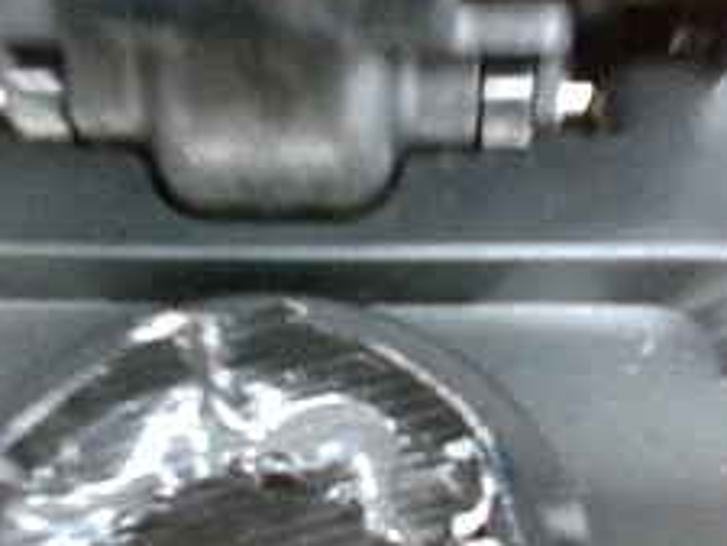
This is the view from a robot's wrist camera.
Prompt: How do pixel (117,134) and pixel (353,27) compare, which is closer to the camera?
Response: Pixel (353,27)

Prompt: How far off is pixel (544,1) from whoever took this picture? Roughly is fine. Spell it out.
Response: Nine centimetres

Prompt: What depth would a depth sensor at the camera report for pixel (718,224)? Roughly is fine. Spell it out.
Response: Nine centimetres

Prompt: Where along the depth axis is pixel (654,528), counting from the camera? Roughly is fine. Spell it out.
Response: Nine centimetres

Prompt: What depth does the camera see pixel (651,373) at? Roughly is fine. Spell it out.
Response: Nine centimetres

Prompt: Quick one: depth of pixel (147,121)? Roughly is fine. Spell it out.
Response: Nine centimetres

Prompt: How far are pixel (544,1) and pixel (353,27) from each other? Roughly is fine. Spell it out.
Response: Three centimetres

